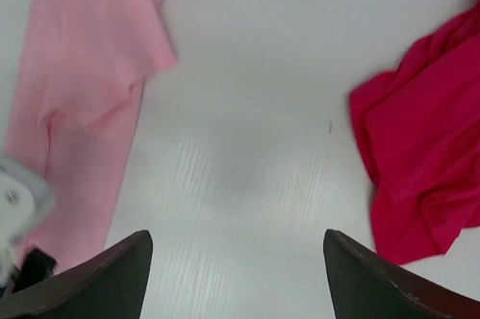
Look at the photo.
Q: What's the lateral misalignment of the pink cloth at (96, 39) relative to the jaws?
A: Left 5.6 inches.
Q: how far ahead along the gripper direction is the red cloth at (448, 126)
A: Approximately 7.5 inches.
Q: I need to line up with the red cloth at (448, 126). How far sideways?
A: Right 7.8 inches.
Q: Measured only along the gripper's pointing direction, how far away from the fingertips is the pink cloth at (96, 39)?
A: Approximately 10.9 inches.
